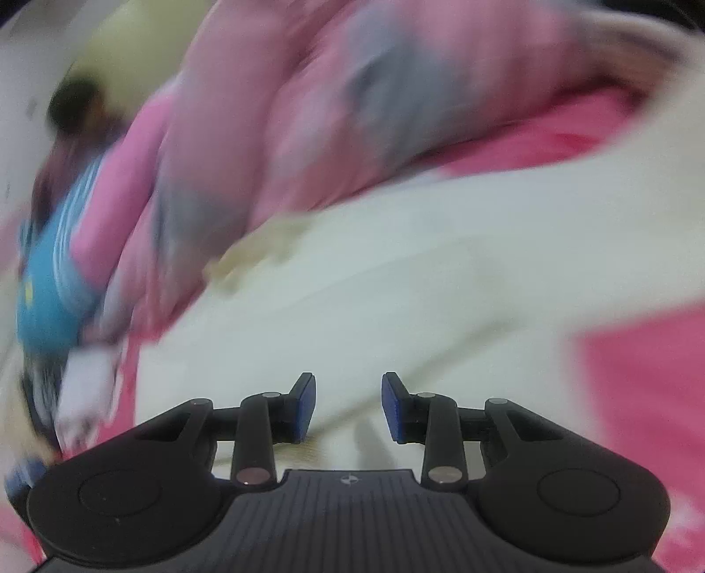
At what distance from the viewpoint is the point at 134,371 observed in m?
0.447

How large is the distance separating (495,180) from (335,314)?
18.1cm

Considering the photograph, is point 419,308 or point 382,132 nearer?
point 419,308

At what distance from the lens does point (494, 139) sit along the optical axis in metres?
0.295

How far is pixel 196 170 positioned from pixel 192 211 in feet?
0.176

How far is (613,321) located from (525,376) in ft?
0.221

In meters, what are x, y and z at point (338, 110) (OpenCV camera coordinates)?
(-0.011, -0.191, 0.289)

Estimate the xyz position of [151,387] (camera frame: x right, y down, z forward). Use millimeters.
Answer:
(-228, 97, 322)

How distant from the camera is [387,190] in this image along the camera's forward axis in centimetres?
32.8

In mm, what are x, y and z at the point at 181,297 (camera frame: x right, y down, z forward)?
(-244, -8, 436)

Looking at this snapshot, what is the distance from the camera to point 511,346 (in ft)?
0.533

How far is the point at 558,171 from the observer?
22.7 cm

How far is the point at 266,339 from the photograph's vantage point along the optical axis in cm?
25.4

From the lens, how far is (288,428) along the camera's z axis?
9.5 centimetres

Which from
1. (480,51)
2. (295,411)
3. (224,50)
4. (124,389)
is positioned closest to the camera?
(295,411)

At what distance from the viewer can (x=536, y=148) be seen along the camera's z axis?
258 millimetres

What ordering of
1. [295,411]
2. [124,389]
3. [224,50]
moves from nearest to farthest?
1. [295,411]
2. [224,50]
3. [124,389]

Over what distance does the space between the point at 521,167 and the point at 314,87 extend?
0.237 m

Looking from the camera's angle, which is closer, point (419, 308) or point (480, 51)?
point (419, 308)

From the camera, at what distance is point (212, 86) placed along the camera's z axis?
0.321 m

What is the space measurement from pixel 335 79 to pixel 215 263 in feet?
0.804

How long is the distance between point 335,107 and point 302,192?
107mm

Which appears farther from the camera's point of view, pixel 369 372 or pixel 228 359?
pixel 228 359
